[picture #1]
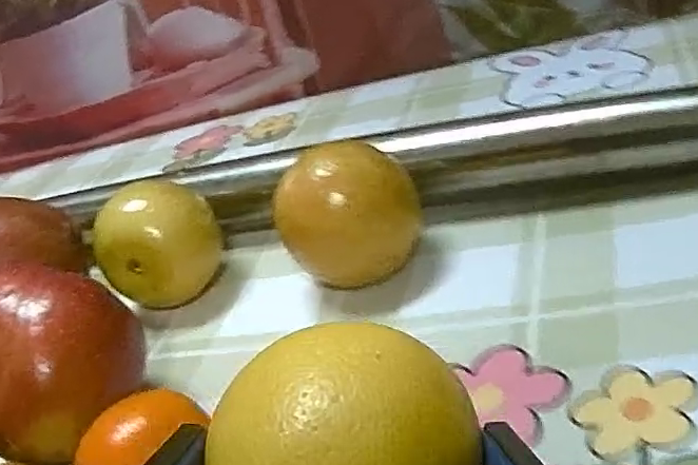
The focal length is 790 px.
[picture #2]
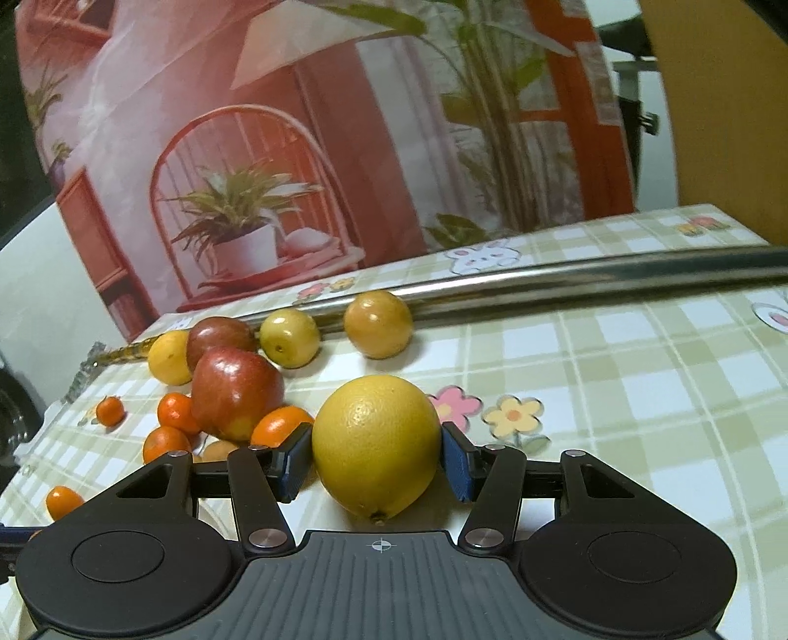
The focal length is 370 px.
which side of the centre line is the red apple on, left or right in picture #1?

Left

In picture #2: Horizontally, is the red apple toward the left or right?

Left

